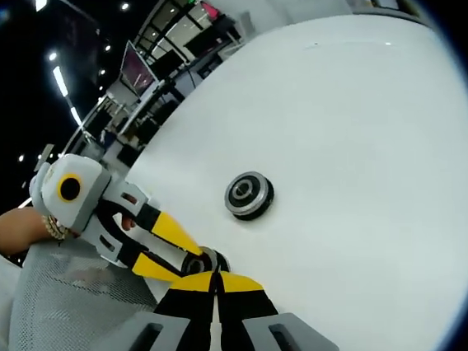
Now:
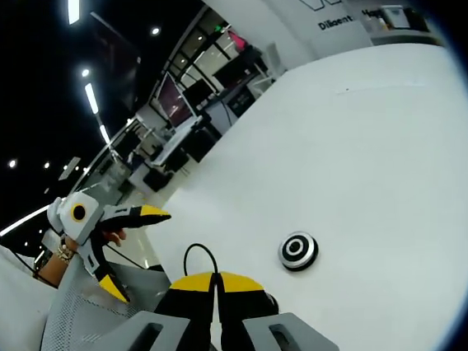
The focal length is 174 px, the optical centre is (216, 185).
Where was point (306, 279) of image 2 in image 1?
[259, 232]
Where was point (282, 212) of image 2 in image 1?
[234, 158]
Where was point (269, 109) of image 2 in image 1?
[232, 68]
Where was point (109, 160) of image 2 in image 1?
[82, 142]
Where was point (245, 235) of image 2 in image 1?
[195, 187]
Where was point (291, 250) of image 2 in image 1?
[238, 193]
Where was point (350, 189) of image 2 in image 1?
[312, 127]
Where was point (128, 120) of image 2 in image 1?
[99, 99]
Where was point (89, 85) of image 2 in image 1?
[57, 68]
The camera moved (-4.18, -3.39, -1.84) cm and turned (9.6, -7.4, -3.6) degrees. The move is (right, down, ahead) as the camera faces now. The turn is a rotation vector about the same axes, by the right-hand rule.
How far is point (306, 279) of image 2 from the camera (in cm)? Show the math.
Match in image 1: (259, 232)
Lens distortion: too large to triangulate
Estimated depth ≈ 14.3 cm
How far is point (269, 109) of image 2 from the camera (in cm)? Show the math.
Match in image 1: (232, 68)
Lens distortion: too large to triangulate
Estimated depth ≈ 55.7 cm
